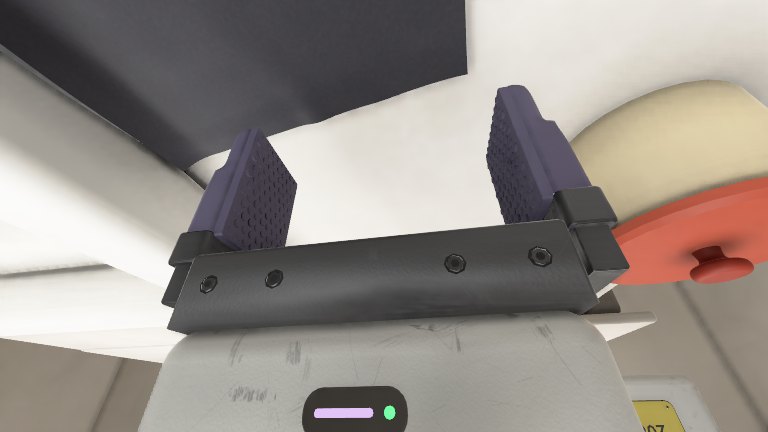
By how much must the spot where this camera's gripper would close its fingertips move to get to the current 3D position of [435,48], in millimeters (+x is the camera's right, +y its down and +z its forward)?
(27, -49, 11)

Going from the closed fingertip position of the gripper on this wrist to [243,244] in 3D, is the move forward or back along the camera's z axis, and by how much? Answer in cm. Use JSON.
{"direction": "back", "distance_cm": 2.8}

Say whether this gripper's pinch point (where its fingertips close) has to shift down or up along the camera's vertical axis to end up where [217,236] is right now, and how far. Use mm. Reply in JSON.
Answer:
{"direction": "down", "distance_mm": 39}

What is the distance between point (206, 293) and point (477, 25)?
0.154 m

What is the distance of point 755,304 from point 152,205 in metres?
2.189

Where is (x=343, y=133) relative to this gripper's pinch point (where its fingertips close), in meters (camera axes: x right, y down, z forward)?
(-0.025, -0.022, 0.059)

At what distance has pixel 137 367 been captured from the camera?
2.004m

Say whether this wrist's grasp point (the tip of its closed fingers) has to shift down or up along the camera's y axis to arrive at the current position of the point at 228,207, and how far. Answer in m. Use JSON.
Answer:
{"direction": "down", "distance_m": 0.029}

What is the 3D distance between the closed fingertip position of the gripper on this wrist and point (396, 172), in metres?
0.092

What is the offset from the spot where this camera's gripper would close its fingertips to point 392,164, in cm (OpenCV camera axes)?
(0.8, -0.6, 8.4)

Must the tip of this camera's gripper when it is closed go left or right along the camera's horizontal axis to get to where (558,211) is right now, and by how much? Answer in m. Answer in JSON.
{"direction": "right", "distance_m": 0.047}

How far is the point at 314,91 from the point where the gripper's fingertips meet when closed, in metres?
0.059

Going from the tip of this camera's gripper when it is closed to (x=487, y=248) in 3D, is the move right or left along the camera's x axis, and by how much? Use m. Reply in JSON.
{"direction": "right", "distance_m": 0.025}

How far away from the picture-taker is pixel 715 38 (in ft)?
0.461

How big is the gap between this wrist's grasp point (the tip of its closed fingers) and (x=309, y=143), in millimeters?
84

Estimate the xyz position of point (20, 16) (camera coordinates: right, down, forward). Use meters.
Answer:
(-0.154, -0.084, 0.120)

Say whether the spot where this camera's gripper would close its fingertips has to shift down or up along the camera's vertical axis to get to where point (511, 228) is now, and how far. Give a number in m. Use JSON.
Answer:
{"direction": "down", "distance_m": 0.035}

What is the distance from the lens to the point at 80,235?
15.4 centimetres

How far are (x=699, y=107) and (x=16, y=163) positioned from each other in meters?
0.324

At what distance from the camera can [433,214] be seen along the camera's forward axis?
267 millimetres
